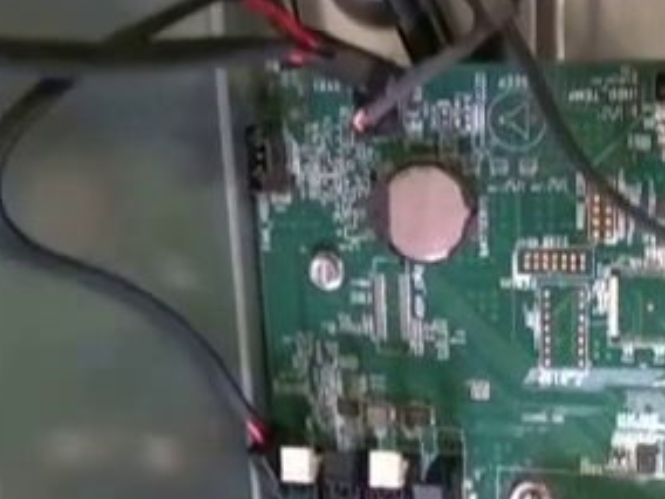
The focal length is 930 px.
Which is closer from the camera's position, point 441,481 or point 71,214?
point 71,214

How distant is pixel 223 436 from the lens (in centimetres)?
20.8

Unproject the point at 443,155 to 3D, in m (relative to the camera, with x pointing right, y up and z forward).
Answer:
(0.024, 0.020, 0.200)

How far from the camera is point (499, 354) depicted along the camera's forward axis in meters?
0.202

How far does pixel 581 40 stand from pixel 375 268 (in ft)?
0.220

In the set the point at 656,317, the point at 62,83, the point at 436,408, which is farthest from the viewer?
the point at 436,408

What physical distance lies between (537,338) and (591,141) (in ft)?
0.144

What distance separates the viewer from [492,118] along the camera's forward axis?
195 mm

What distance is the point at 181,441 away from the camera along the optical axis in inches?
7.52

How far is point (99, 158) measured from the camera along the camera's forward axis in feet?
0.545

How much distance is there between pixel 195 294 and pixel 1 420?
2.38 inches

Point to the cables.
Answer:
(443, 29)

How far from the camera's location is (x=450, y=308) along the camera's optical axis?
20.4cm

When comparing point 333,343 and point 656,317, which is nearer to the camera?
point 656,317

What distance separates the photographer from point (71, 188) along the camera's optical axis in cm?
15.8

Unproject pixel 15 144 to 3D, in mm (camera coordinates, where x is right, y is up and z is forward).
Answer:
(-42, 14, 135)

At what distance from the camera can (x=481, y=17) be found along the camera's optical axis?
153 mm
